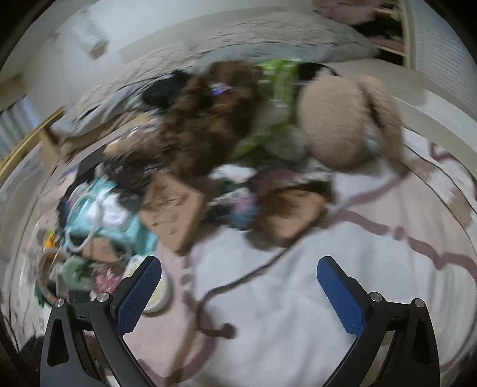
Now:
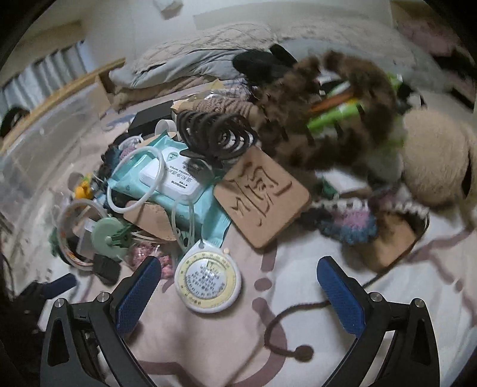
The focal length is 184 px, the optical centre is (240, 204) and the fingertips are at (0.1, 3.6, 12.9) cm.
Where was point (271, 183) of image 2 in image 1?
[175, 197]
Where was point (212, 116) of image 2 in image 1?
[129, 154]
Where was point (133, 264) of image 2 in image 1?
[97, 289]
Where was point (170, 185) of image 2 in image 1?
[107, 220]
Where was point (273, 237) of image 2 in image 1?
[183, 239]
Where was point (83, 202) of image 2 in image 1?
[51, 250]
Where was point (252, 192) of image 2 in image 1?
[162, 208]
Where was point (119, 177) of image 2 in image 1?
[72, 223]
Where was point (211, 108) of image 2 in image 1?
[129, 147]
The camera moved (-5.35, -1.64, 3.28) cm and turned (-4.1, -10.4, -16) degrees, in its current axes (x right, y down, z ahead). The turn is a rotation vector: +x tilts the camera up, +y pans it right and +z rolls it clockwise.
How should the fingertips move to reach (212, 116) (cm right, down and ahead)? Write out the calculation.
Same point in image 1: (129, 154)
Lens distortion: too large to triangulate
Depth ≈ 13.9 cm
Right of the camera ≈ -2.3 cm
Down from the camera ≈ -7.3 cm
Offset = (right, down, depth) − fingertips = (-2.3, -7.3, 13.9) − (0.1, 3.6, 12.9) = (-2.4, -10.9, 1.0) cm
Is that point where the fingertips would close? no
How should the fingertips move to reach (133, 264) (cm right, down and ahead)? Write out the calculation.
Same point in image 1: (97, 289)
Lens distortion: too large to triangulate
Depth ≈ 15.1 cm
Right of the camera ≈ -10.5 cm
Down from the camera ≈ 5.9 cm
Offset = (right, down, depth) − fingertips = (-10.5, 5.9, 15.1) − (0.1, 3.6, 12.9) = (-10.6, 2.3, 2.2) cm
Is that point where the fingertips would close? no
